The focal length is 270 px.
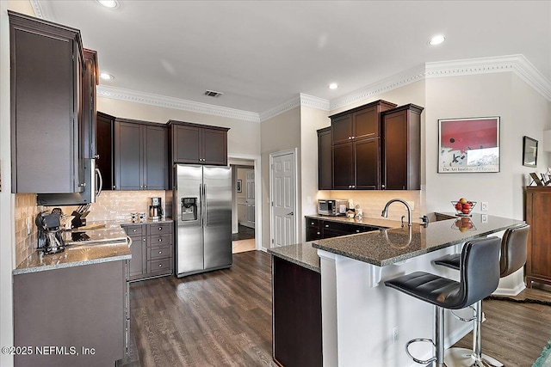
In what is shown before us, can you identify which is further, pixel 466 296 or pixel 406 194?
pixel 406 194

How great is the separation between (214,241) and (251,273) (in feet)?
2.68

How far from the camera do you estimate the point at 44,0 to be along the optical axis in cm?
236

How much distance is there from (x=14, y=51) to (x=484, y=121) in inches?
184

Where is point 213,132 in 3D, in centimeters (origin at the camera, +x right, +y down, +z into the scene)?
(-108, -89, 479)

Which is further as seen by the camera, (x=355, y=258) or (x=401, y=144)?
(x=401, y=144)

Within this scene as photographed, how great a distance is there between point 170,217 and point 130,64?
2.37 metres

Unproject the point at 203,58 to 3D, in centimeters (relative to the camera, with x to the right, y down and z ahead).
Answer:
(-92, -159, 348)

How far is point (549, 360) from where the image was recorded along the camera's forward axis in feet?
4.45

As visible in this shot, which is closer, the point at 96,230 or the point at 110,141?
the point at 96,230

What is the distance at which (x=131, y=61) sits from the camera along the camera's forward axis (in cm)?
353

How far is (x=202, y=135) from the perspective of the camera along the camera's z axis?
468 centimetres

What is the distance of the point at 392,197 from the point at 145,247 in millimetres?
3834

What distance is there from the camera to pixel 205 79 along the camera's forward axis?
414 cm

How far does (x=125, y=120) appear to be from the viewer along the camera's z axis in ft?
14.1

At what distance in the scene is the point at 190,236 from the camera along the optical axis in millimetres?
4383

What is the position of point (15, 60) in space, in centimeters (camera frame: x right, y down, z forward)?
(-158, -75, 166)

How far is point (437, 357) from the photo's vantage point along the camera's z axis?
5.94ft

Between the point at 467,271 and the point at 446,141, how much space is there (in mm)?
2719

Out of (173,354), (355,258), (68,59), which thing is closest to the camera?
(355,258)

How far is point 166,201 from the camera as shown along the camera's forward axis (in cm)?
476

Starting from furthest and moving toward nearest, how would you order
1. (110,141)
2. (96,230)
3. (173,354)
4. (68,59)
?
(110,141) > (96,230) > (173,354) > (68,59)

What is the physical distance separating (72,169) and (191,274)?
2.98 m
